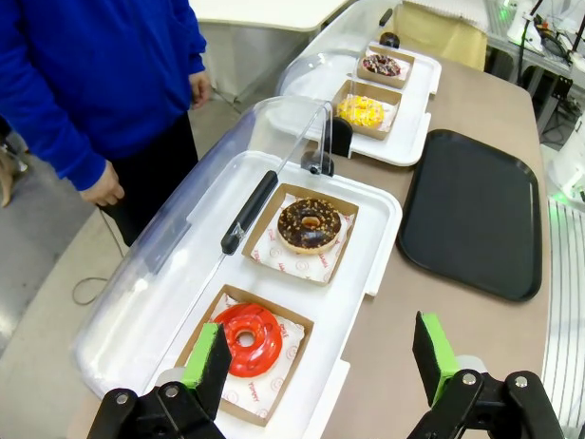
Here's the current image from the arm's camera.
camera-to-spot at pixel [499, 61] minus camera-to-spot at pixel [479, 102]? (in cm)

Just about 74.0cm.

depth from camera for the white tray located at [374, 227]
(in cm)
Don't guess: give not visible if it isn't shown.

Approximately 52.5cm.

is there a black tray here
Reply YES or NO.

YES

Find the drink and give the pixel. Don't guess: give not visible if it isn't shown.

not visible

